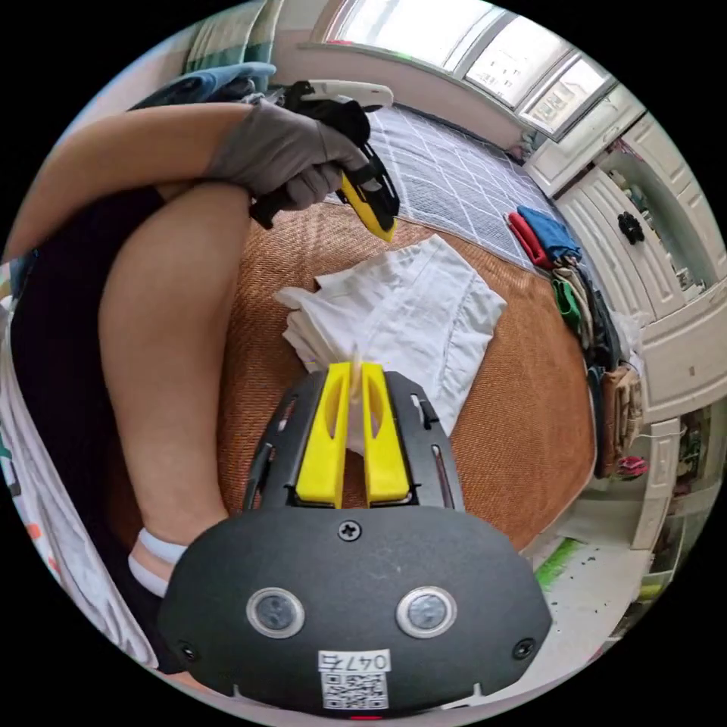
(1) depth from camera for point 197,498
[A] 11.3 centimeters [B] 6.0 centimeters
Solution: A
(2) Is point 363,235 at less than 10 centimeters from the camera?
[A] No [B] Yes
Solution: A
(3) what depth is point 441,196 at
[A] 18.1 centimeters [B] 37.6 centimeters [C] 78.0 centimeters
Solution: B
(4) Does point 239,397 appear closer to the camera than point 440,251 in this picture?
[A] Yes [B] No
Solution: A
